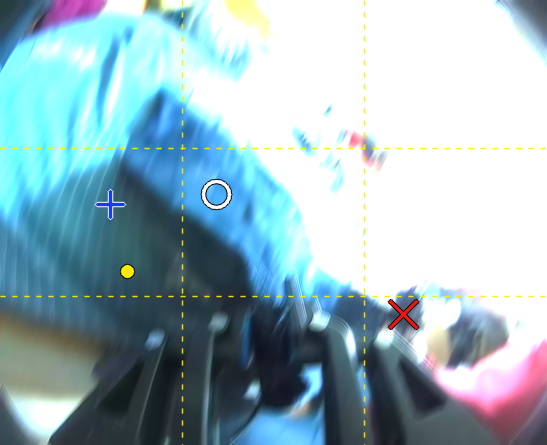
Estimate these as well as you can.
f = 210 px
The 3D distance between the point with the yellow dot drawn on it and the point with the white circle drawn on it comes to 0.200 m.
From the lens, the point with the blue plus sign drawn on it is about 0.178 m away.
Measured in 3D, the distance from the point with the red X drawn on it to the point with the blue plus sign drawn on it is 0.588 m.
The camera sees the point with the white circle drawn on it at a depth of 0.332 m.
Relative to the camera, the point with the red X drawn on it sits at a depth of 0.406 m.
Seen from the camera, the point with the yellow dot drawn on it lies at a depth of 0.163 m.
